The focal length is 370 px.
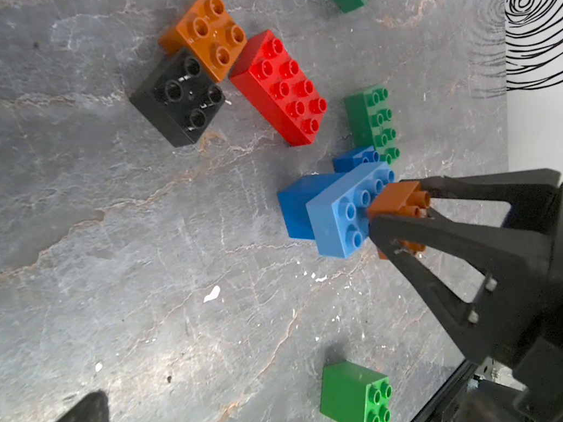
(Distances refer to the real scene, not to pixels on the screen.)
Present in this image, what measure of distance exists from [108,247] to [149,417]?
0.083 m

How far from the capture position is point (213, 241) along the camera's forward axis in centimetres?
20.8

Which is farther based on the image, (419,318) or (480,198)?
(419,318)

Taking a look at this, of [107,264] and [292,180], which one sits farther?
[292,180]

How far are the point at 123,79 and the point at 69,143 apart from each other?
0.125 feet

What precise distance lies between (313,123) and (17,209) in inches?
6.51

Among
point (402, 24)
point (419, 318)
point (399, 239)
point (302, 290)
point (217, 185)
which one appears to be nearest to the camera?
point (399, 239)

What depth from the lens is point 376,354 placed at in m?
0.337

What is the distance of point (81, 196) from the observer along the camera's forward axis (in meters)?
0.159

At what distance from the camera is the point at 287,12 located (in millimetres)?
248

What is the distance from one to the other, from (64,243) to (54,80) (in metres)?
0.064

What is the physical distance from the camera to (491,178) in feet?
0.641

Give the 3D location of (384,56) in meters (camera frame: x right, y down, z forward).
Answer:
(0.097, -0.136, 0.341)

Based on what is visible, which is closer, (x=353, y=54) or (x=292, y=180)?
(x=292, y=180)

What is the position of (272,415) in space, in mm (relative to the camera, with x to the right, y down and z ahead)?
(-6, 126, 244)

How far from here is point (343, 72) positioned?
0.970 feet

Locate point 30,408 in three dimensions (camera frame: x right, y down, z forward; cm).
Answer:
(-10.0, 7.4, 14.8)

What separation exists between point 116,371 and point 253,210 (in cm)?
10.8

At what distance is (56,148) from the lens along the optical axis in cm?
15.2

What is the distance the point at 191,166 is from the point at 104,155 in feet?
0.148

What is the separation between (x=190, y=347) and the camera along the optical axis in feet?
0.656

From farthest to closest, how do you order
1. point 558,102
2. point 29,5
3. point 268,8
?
1. point 558,102
2. point 268,8
3. point 29,5

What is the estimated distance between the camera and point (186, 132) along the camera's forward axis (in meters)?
0.174
